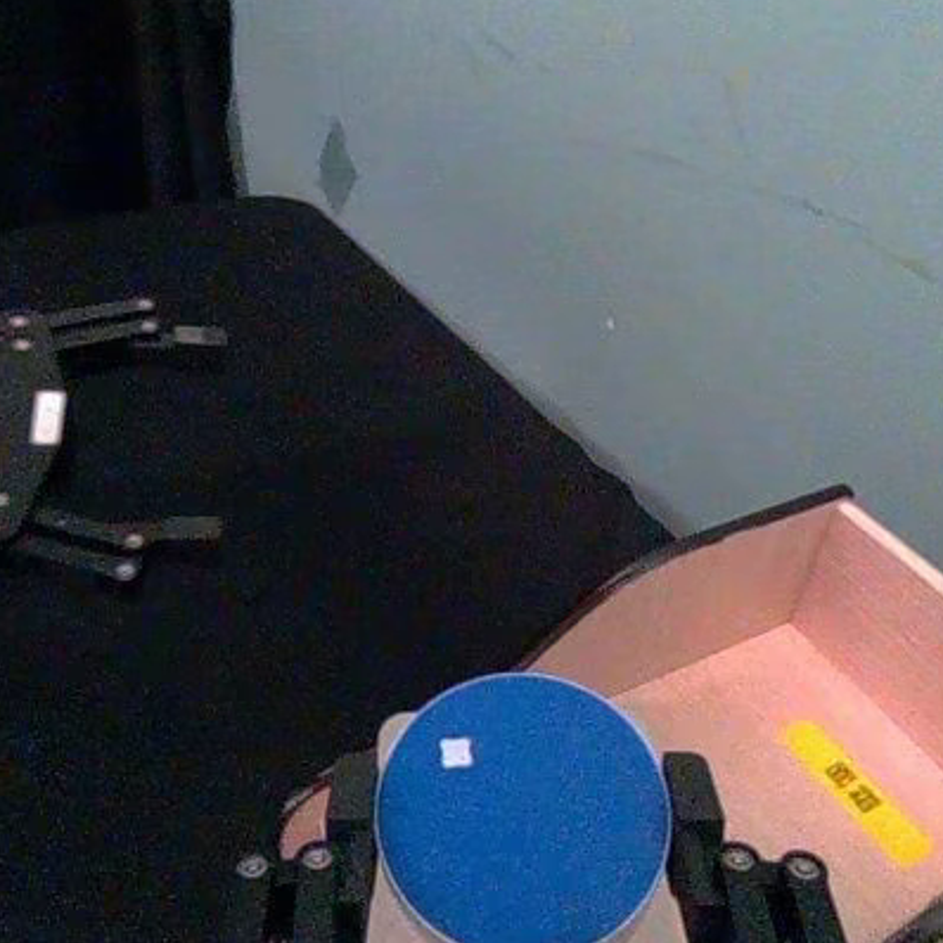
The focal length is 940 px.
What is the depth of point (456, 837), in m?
0.144
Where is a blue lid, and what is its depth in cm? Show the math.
Pixel: (520, 813)
Opposite edges: (377, 818), (669, 818)
Size in the image = 669 - 377 = 292 px
True size ≈ 4.6 cm
Depth = focal length × true size / size in the image = 940 × 4.6 / 292 = 14.8 cm
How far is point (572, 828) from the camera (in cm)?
14.5
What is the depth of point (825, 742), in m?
0.280
